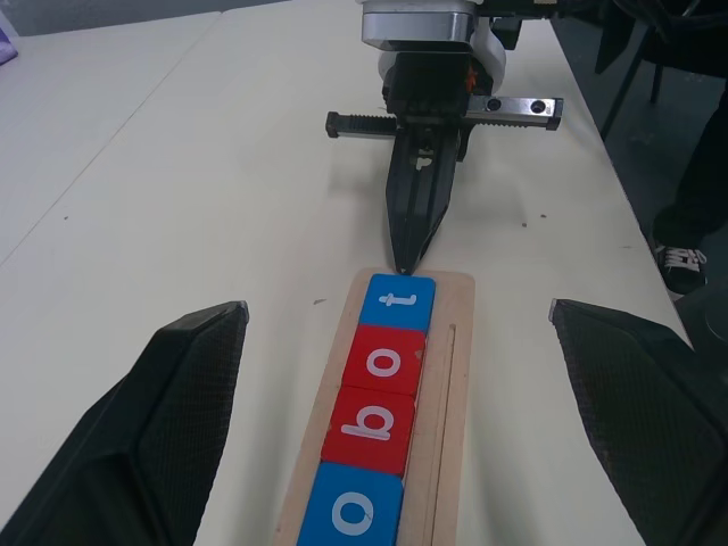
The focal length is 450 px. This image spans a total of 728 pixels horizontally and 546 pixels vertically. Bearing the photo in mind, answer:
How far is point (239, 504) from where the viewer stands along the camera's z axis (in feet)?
0.565

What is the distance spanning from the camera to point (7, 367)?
0.238m

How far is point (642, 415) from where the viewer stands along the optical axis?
72 mm

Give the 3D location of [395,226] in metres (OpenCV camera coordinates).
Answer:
(0.016, -0.025, 0.229)

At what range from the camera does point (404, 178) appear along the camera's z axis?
232 millimetres

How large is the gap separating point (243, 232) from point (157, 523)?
0.229 m

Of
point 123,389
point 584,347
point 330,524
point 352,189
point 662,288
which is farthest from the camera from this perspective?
point 352,189

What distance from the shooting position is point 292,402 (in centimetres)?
19.8

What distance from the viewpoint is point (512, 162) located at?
0.960 feet

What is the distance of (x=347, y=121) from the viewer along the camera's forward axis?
0.254 meters

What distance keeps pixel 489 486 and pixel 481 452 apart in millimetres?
13

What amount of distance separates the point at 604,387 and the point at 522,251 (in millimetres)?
166

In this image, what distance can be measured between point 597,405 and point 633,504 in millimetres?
18

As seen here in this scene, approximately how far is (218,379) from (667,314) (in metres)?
0.205

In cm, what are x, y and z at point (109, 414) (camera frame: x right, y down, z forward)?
(-3.5, 1.9, 6.1)

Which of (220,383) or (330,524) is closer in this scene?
(220,383)

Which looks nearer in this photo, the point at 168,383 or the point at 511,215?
the point at 168,383

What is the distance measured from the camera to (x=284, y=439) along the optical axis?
187 millimetres

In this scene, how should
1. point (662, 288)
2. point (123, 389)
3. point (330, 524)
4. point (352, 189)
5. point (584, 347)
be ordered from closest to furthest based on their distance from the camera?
point (123, 389), point (584, 347), point (330, 524), point (662, 288), point (352, 189)

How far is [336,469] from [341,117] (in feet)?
0.613

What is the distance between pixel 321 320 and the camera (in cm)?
22.5

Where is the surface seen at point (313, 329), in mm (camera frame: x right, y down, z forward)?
(-25, 27, 222)

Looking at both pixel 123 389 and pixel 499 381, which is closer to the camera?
pixel 123 389
